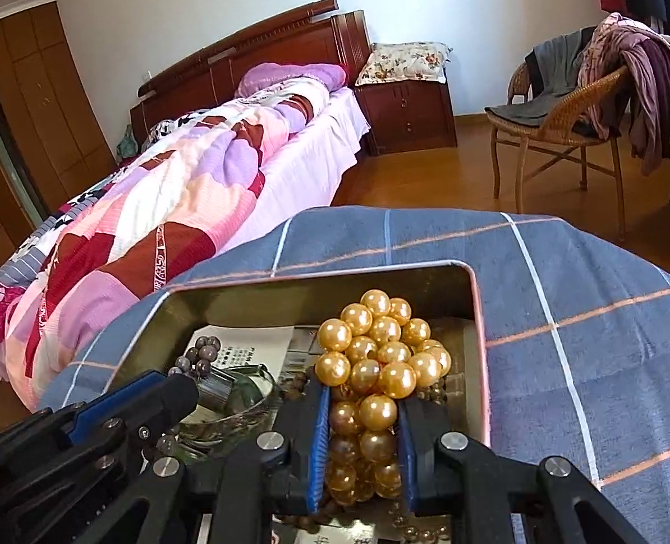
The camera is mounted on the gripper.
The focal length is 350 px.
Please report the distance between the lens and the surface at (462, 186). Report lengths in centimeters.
146.9
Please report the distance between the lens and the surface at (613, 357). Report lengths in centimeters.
12.5
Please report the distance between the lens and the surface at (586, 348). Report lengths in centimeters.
13.6
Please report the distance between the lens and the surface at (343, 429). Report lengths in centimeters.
9.7
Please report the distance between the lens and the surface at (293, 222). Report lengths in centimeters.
31.0
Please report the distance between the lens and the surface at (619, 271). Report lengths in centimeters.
15.5
